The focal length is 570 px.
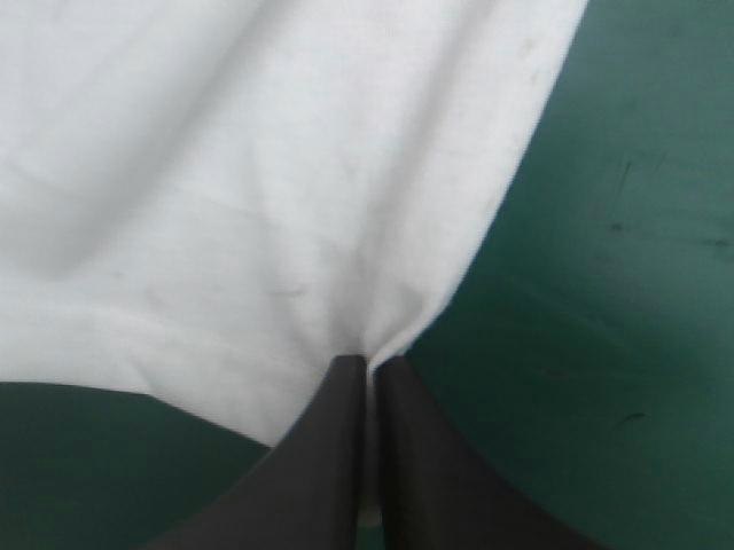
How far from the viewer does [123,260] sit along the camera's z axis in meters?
0.141

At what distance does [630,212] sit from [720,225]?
1.7cm

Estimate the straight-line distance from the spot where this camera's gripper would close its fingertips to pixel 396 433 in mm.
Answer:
35

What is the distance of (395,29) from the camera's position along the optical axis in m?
0.119

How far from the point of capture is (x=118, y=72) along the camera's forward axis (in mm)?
131

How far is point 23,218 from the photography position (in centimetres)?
14.3

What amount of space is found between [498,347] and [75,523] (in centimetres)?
13.3

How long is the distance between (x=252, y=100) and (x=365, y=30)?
2.9cm

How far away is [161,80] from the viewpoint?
0.427 ft

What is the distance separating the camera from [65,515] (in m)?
0.167

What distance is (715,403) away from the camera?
0.405 feet

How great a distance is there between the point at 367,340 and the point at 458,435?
1.85 inches

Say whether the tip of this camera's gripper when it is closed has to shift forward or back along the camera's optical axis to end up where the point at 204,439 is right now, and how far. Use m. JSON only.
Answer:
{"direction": "forward", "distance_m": 0.029}

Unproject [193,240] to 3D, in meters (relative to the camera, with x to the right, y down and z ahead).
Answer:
(-0.041, -0.002, 0.137)

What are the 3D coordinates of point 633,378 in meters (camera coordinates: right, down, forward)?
(0.059, 0.029, 0.127)

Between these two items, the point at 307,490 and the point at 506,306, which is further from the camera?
the point at 506,306

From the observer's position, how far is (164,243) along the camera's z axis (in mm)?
138

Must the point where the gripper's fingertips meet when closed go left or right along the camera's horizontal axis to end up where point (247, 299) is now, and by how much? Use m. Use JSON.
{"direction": "left", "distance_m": 0.030}

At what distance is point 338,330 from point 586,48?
0.080 metres

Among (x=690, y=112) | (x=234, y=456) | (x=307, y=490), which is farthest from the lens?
(x=234, y=456)

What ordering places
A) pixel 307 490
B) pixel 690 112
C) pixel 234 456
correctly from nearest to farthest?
pixel 307 490, pixel 690 112, pixel 234 456

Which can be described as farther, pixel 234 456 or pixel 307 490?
pixel 234 456

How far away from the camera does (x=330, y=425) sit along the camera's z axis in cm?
8.9

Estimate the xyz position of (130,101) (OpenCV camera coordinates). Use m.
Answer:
(-0.055, -0.034, 0.132)

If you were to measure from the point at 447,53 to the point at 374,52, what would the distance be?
1.6cm

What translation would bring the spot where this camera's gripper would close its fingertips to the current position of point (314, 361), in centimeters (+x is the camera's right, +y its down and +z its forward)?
(-1.4, -0.5, 1.5)

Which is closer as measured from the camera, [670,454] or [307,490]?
[307,490]
